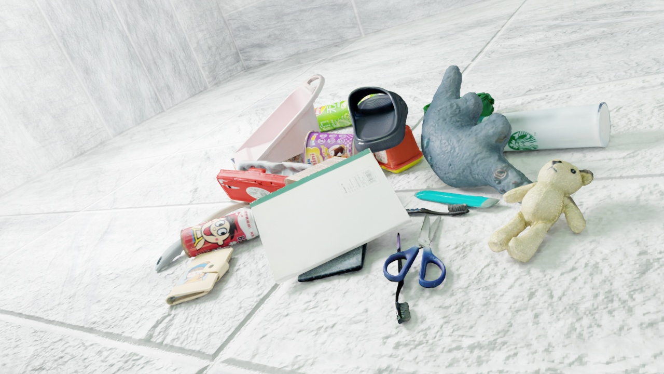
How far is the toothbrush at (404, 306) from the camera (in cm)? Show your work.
Edges: (397, 232), (408, 320)
Real span across the line of sight ~ 11.1 cm
Span in the image = sqrt((408 - 397)**2 + (320 - 232)**2) = 89 px
Focal length ~ 480 px
Depth = focal length * real span / span in the image = 480 * 11.1 / 89 = 59.9 cm
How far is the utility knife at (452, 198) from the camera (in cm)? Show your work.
Edges: (415, 194), (495, 203)
Real span across the line of sight ~ 12.3 cm
Span in the image = sqrt((495 - 415)**2 + (203 - 194)**2) = 81 px
Depth = focal length * real span / span in the image = 480 * 12.3 / 81 = 72.9 cm
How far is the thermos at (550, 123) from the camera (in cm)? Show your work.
Edges: (512, 128), (610, 124)
Real span across the line of sight ~ 16.1 cm
Span in the image = sqrt((610 - 512)**2 + (128 - 124)**2) = 98 px
Depth = focal length * real span / span in the image = 480 * 16.1 / 98 = 78.9 cm
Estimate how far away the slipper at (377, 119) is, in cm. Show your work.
Edges: (375, 86), (375, 152)
Real span across the line of sight ~ 12.2 cm
Span in the image = 152 - 86 = 66 px
Depth = focal length * real span / span in the image = 480 * 12.2 / 66 = 88.7 cm
